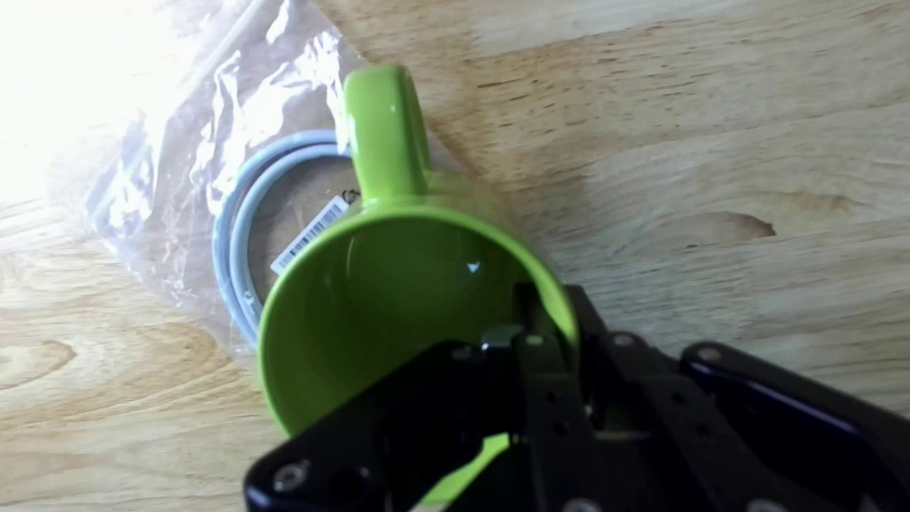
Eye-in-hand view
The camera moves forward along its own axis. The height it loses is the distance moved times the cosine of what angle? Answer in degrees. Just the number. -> 15
